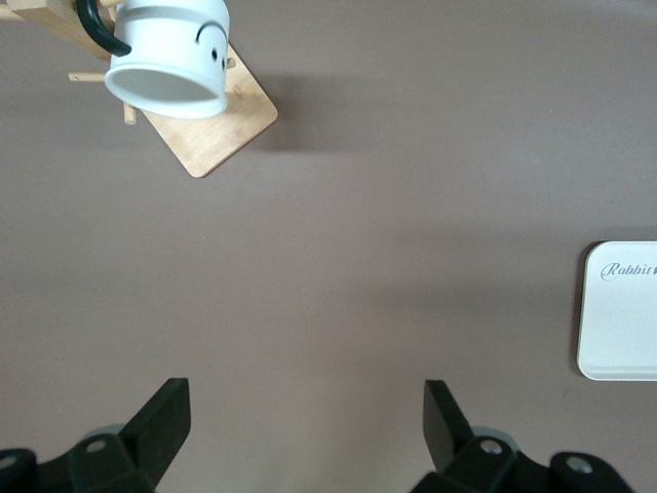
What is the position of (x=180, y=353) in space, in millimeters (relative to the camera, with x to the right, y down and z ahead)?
(-245, 167, 641)

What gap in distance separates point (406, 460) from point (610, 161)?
0.563 m

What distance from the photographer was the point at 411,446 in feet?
2.143

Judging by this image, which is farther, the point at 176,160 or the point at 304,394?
the point at 304,394

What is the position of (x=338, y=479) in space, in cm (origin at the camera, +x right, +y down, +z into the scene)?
(1.1, 38.4, 66.6)

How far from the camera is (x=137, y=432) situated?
0.378 feet

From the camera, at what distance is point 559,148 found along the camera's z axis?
57.7cm

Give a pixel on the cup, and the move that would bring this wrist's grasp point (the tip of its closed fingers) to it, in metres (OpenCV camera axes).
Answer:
[169, 62], offset (-0.109, -0.201, 0.126)

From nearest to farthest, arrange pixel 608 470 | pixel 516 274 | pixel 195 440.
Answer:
1. pixel 608 470
2. pixel 516 274
3. pixel 195 440

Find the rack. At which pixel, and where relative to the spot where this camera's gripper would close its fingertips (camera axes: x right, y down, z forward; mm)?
[216, 128], offset (-158, -240, 414)

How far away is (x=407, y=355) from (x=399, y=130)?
1.135ft

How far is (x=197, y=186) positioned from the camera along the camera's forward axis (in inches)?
23.67

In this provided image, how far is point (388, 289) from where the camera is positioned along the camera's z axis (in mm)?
616

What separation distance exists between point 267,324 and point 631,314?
566 mm

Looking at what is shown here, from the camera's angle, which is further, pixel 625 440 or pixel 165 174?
pixel 625 440

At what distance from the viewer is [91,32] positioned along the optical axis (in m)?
0.271

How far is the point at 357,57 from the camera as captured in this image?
1.860 ft

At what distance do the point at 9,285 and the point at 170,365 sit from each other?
11.29 inches

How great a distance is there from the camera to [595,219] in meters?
0.591
